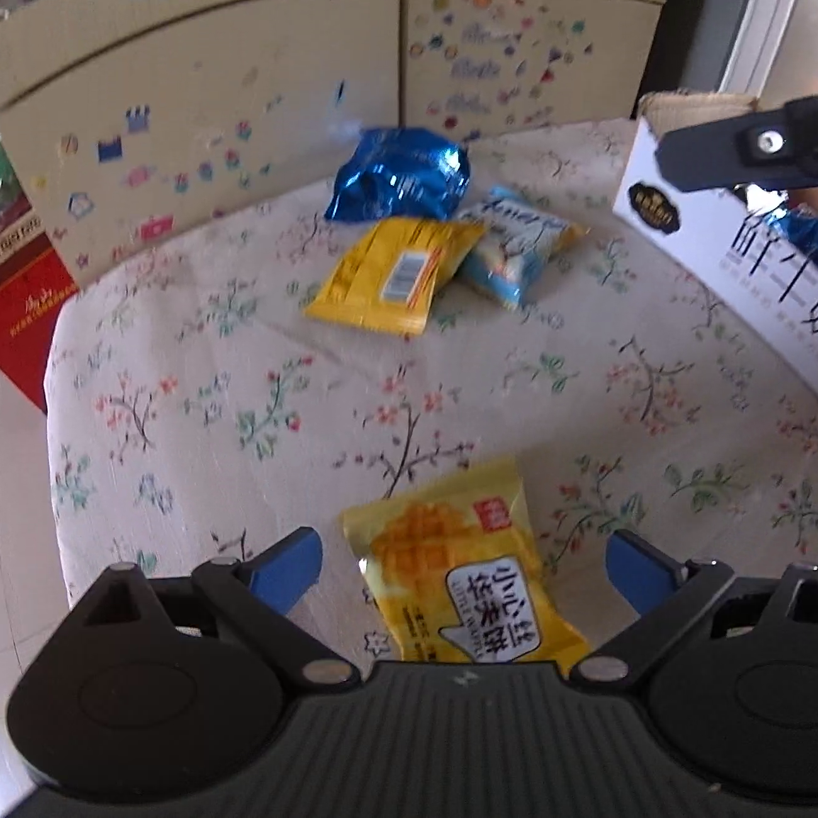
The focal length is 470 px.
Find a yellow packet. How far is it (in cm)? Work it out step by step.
Location: (447, 555)
Edges: (385, 620), (539, 558)
Size in the image = √((539 - 385)² + (620 - 558)²) = 166 px
Physical size ≈ 4.9 cm
Distance = focal length · physical size / size in the image = 470 · 4.9 / 166 = 13.9 cm
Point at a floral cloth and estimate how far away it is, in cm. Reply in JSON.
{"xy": [213, 421], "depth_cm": 18.8}
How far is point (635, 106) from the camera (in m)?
0.411
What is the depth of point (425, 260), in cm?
21.3
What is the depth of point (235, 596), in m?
0.078
